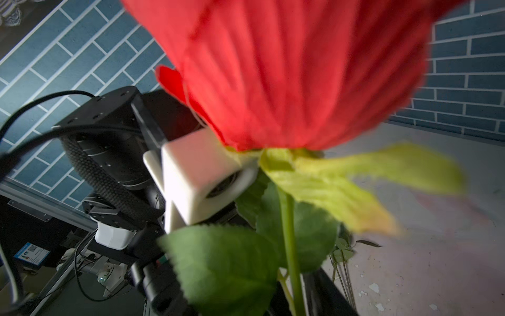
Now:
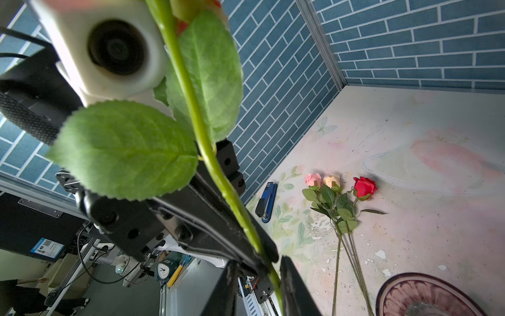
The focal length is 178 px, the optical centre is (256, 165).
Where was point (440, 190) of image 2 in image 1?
[432, 229]
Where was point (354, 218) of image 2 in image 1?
[350, 248]
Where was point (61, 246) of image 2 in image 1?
[47, 252]
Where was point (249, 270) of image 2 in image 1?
moved
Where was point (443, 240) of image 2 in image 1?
[434, 279]
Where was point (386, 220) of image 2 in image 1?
[381, 253]
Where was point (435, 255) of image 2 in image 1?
[426, 293]
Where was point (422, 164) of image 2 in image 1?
[416, 201]
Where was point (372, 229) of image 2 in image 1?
[367, 261]
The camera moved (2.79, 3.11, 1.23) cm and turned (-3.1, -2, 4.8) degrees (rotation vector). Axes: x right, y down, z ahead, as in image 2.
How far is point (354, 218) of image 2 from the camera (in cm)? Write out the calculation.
Same point in image 1: (350, 248)
Lens distortion: small, but non-square pixels can throw off triangulation
Depth by eye ≈ 49.1 cm
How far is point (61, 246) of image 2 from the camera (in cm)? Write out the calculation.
Same point in image 1: (47, 252)
Lens distortion: small, but non-square pixels can throw off triangulation
Depth by eye ≈ 63.1 cm
